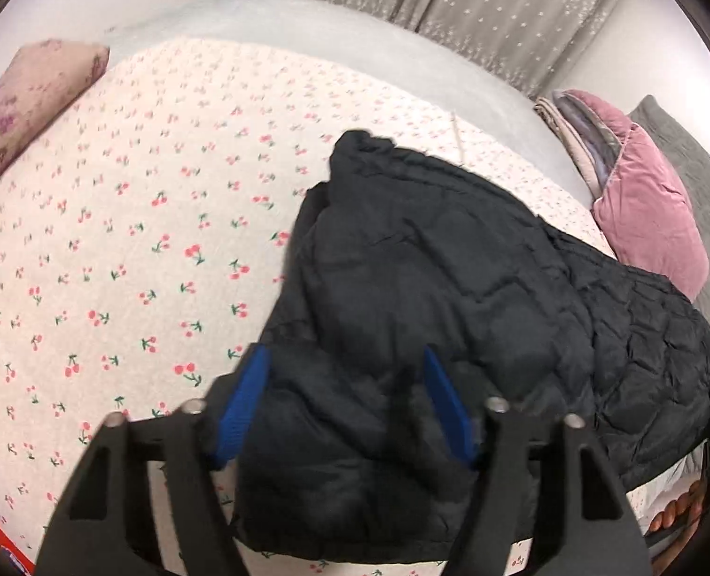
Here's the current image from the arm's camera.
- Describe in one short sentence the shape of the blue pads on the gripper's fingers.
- The blue pads are narrow, elongated strips.
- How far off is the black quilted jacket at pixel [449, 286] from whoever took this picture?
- Roughly 20.3 cm.
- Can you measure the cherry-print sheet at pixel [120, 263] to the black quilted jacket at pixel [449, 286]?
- Roughly 24.5 cm.
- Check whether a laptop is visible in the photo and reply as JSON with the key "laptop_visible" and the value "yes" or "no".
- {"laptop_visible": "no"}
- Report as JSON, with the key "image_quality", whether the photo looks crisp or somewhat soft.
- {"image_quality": "somewhat soft"}
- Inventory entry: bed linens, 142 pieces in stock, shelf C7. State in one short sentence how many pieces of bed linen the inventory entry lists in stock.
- The entry lists 142 pieces in stock.
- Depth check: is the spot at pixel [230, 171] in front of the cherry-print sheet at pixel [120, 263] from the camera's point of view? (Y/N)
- N.
